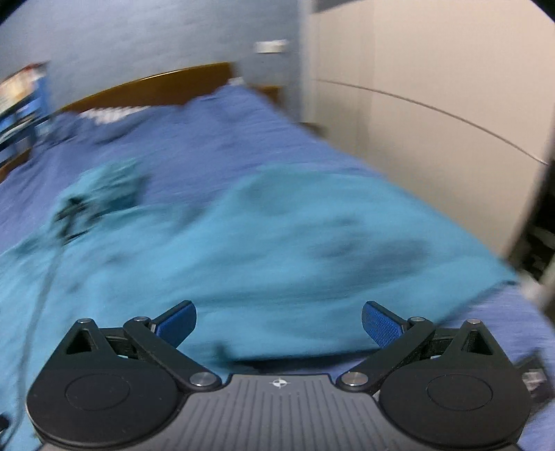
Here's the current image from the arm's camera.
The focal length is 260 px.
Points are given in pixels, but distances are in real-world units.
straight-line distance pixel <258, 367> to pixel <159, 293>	16 centimetres
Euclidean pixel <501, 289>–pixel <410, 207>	17 centimetres
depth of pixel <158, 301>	27 centimetres
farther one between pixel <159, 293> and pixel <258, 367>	Pixel <159, 293>
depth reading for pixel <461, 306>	21 centimetres
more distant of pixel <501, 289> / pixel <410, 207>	Pixel <410, 207>
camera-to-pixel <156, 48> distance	147 centimetres
